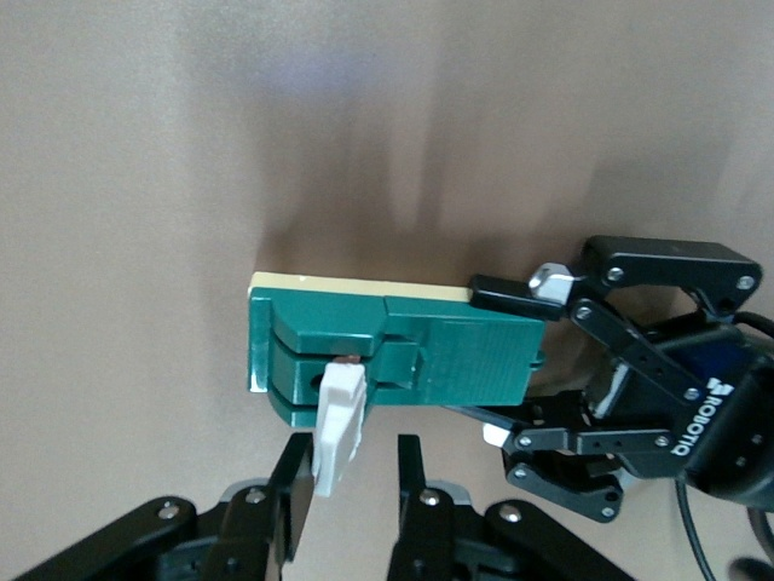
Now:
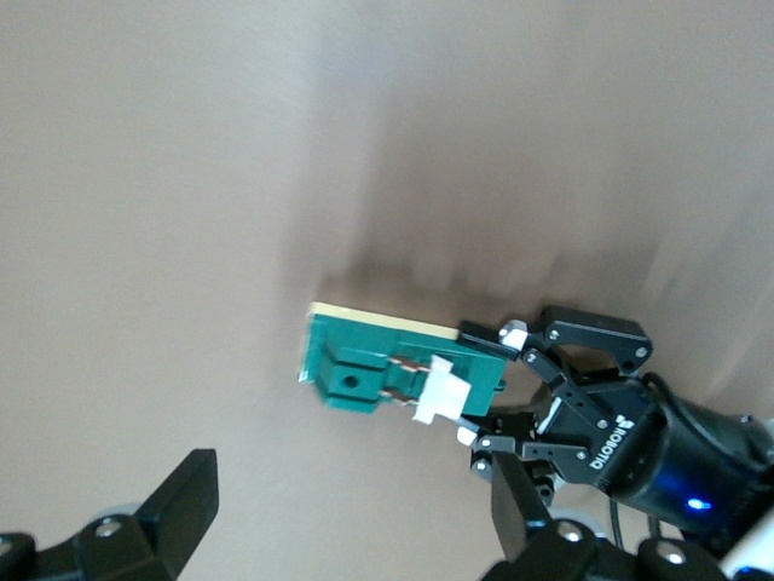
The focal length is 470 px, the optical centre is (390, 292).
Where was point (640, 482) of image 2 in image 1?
[757, 470]
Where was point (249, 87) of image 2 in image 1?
out of view
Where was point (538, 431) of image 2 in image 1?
[596, 415]
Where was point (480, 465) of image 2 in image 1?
[519, 472]
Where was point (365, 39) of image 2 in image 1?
out of view
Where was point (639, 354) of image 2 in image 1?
[742, 285]
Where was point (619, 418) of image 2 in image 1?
[712, 382]
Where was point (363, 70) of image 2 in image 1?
out of view
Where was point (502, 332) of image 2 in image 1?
[533, 282]
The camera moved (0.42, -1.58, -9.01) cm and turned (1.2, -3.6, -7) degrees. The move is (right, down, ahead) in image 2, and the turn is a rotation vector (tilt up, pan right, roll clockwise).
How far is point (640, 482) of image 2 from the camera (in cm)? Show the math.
Same point in image 1: (757, 470)
Lens distortion: small
Corrected for the turn = (757, 470) rotated by (-1.2, 3.6, 7) degrees = (784, 539)
Parallax in x = 784 - 640 = 144 px
Pixels from centre = 784 - 390 = 394 px
Depth = (focal length × move right - pixels from centre × move ahead) / parallax = (470 × 0.42 - 394 × (-9.01)) / 144 = (197.4 - (-3549.94)) / 144 = 3747.34 / 144 = 26.0 cm
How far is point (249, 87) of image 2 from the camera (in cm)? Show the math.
Same point in image 1: out of view, so can't triangulate
Estimated depth ≈ 23.4 cm
